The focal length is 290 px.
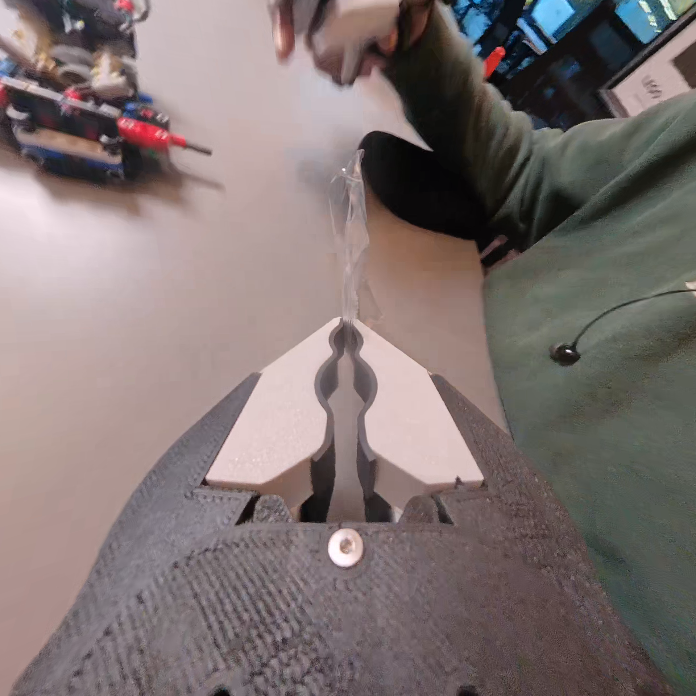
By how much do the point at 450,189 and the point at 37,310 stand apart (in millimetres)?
391

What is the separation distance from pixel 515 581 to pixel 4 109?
0.852 ft

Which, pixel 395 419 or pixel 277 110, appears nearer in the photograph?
pixel 395 419

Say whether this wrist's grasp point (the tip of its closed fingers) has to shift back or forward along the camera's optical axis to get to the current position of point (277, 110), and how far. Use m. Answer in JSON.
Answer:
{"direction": "forward", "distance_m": 0.130}

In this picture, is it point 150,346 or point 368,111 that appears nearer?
point 150,346

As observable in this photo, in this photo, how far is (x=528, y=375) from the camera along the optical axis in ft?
0.830

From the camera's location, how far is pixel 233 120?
246mm

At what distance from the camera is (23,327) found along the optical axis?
0.125 metres

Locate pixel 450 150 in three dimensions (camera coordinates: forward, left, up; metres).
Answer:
(0.347, -0.121, 0.234)

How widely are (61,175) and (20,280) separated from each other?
0.069 m

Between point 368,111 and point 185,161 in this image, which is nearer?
point 185,161

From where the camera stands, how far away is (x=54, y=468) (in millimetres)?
113

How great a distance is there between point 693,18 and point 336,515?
2.876 feet

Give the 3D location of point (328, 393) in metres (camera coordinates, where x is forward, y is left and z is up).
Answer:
(0.108, 0.007, -0.017)

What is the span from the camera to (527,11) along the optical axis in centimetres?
460.4

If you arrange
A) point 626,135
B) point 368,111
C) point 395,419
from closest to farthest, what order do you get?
1. point 395,419
2. point 626,135
3. point 368,111

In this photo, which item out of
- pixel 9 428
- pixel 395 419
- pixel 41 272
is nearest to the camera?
pixel 395 419

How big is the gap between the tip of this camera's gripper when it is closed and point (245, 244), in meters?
0.102

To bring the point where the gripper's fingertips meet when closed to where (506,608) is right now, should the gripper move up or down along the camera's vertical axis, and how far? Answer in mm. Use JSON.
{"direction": "down", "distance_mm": 53}

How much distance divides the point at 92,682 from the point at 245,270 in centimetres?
18.4

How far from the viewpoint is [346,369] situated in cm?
20.1

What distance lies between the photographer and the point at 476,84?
30.1 cm

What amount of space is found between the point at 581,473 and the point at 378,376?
0.212 meters

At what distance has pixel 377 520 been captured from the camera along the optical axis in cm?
16.7

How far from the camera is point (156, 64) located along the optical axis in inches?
8.90

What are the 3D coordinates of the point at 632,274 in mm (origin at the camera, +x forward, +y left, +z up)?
(235, -229, 59)

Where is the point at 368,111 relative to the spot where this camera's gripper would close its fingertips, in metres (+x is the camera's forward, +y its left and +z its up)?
(0.228, -0.027, 0.294)
